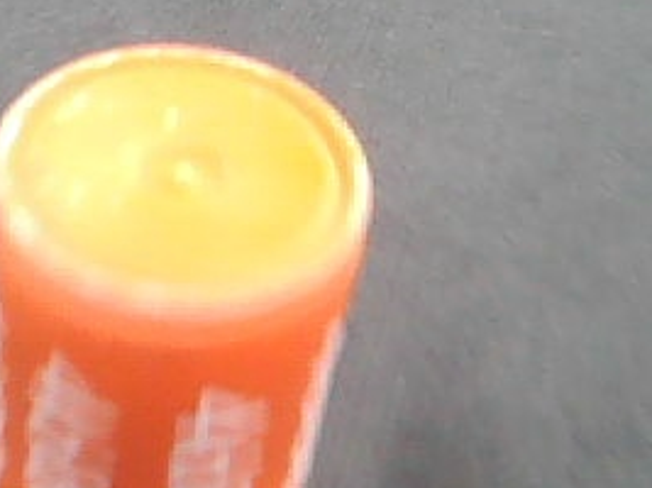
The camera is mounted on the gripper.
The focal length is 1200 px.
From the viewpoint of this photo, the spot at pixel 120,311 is 11.0cm away.
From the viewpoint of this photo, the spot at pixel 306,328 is 12.6cm away.
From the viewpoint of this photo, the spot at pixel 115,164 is 13.4cm away.
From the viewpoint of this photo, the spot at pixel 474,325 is 21.7cm away.
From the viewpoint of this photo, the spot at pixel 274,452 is 14.1cm away.
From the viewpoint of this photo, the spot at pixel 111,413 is 12.2cm away.
